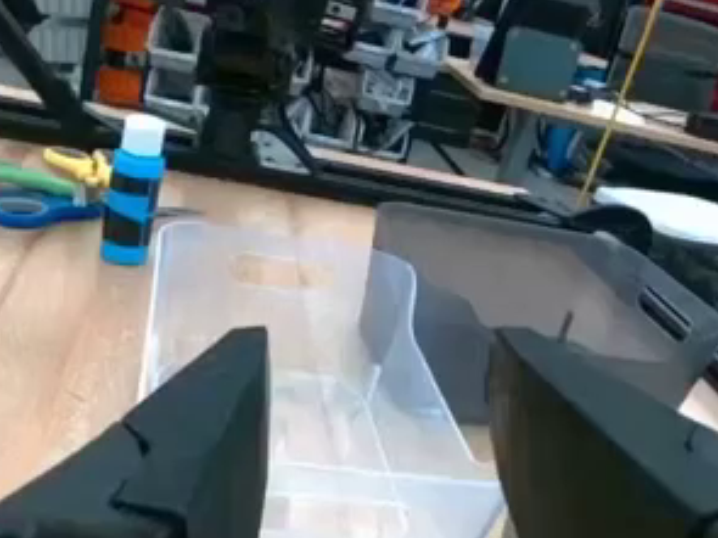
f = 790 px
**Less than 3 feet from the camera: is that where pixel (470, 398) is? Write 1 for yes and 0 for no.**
1

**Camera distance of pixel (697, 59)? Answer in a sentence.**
Its depth is about 10 feet.

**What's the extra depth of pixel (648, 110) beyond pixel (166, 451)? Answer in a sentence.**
It's 9 feet deeper.

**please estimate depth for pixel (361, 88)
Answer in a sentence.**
Its depth is about 8 feet.

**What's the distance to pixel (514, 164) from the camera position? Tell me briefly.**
9 feet, roughly.

